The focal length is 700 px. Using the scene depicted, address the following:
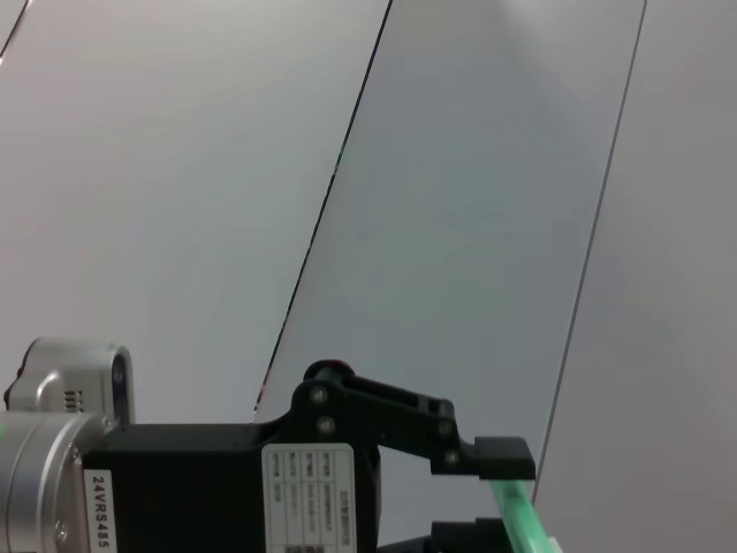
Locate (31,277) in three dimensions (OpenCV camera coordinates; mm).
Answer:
(-344, -1, 703)

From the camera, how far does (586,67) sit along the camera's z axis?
2.392 ft

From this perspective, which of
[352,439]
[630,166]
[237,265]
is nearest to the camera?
[352,439]

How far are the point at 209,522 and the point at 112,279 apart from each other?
1.963 feet

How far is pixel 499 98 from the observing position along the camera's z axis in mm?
798

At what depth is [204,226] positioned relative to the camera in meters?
0.824

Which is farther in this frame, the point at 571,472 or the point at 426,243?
the point at 426,243

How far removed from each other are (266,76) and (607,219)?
0.469 metres

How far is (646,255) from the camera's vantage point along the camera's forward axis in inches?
23.59

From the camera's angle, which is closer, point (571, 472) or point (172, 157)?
point (571, 472)

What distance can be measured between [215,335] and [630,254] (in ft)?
1.571

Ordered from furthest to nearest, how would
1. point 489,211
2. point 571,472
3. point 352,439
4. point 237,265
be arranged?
point 237,265, point 489,211, point 571,472, point 352,439

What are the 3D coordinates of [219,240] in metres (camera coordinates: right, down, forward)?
(-0.188, -0.045, 0.838)

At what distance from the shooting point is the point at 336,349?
81.6 cm

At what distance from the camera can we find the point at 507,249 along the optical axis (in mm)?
704

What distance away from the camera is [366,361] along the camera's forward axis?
775 mm

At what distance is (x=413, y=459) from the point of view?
0.676 metres

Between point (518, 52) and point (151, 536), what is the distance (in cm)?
72.3

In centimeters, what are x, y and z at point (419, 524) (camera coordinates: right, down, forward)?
(4.0, 22.8, 64.6)

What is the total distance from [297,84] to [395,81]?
13.4 cm

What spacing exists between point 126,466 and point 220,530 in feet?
0.111

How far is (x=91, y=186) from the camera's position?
74.1 centimetres

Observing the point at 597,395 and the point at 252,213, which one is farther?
the point at 252,213
